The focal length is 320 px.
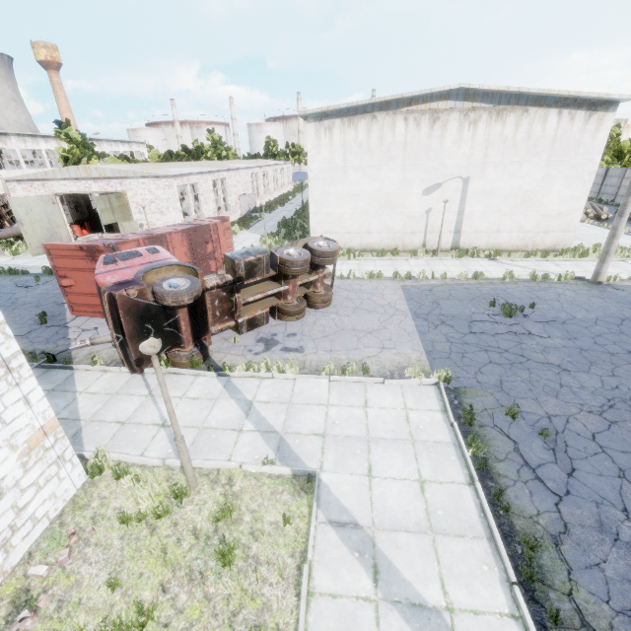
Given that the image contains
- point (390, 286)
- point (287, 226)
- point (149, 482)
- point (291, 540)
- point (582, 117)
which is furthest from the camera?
point (287, 226)

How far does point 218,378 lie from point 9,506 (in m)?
4.96

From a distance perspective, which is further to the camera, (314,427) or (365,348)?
(365,348)

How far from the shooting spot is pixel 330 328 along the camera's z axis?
1194 centimetres

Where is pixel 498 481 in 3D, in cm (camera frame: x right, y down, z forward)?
(361, 328, 622)

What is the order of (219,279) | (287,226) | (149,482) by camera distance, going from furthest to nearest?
(287,226), (219,279), (149,482)

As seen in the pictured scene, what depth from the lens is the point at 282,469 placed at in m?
6.46

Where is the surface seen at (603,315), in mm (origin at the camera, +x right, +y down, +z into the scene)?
(11190, 19, 12242)

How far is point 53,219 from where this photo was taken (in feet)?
76.0

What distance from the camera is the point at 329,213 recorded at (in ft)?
66.8

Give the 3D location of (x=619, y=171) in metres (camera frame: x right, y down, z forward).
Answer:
(34.98, -16.61, 36.28)

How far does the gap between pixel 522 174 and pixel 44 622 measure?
24.4 m

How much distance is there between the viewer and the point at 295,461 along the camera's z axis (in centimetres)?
675

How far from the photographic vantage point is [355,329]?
1181 cm

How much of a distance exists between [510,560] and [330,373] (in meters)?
5.63

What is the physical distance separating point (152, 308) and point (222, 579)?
22.0 feet

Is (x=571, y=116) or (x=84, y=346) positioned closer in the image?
(x=84, y=346)

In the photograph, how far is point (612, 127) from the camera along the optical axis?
40375mm

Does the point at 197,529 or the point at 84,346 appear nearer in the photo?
the point at 197,529

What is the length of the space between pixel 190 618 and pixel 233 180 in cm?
3475

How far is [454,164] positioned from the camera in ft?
60.3

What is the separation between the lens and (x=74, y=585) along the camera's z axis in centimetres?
488

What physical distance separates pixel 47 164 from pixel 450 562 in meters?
66.7
